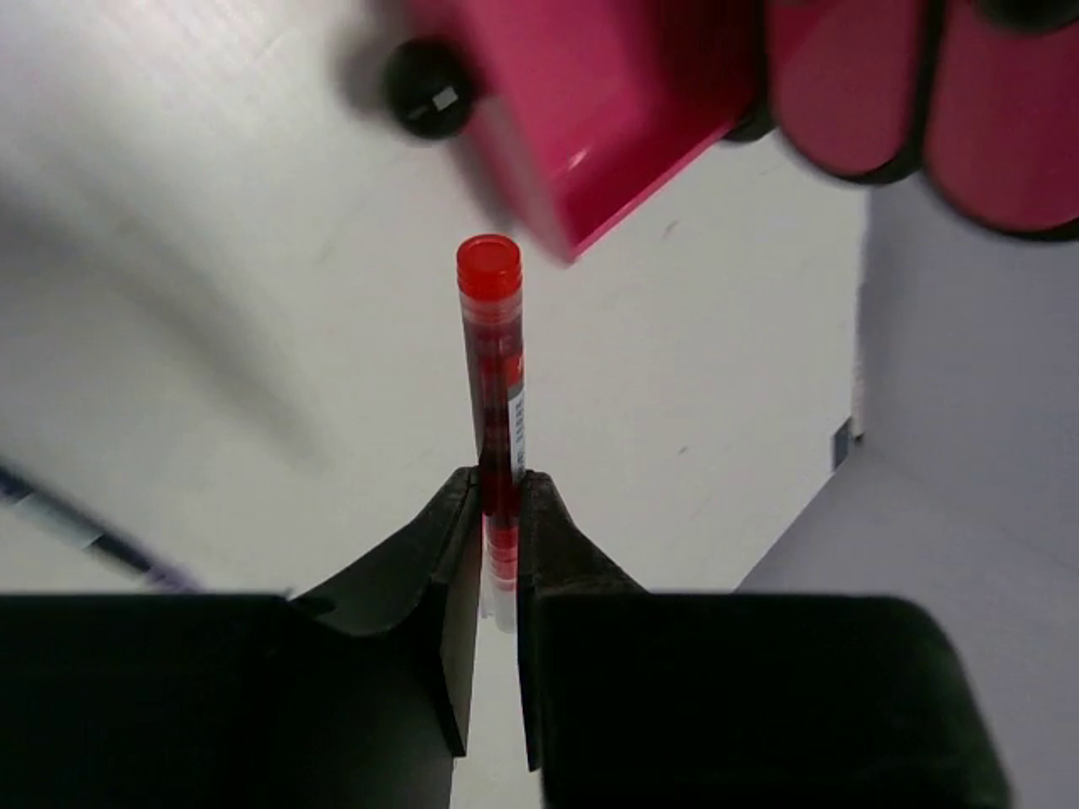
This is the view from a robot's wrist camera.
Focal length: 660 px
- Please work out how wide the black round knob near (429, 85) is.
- about 2.5 cm
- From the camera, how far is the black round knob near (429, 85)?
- about 19.5 cm
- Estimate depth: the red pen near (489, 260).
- about 10.1 cm
